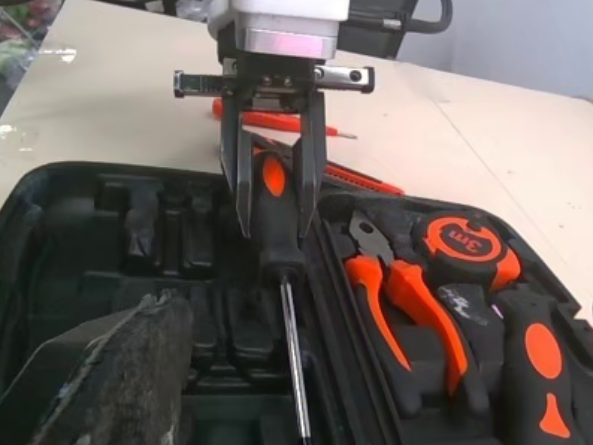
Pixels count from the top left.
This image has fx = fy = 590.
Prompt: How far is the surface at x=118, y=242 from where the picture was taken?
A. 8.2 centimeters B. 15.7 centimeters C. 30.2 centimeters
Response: C. 30.2 centimeters

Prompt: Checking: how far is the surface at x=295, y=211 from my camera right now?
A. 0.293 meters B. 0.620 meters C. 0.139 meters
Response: A. 0.293 meters

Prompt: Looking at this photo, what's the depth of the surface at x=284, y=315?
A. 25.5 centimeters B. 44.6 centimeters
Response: A. 25.5 centimeters

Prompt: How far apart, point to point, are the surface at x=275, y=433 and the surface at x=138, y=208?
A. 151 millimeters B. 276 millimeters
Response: A. 151 millimeters

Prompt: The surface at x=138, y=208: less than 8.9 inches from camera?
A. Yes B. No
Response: B. No

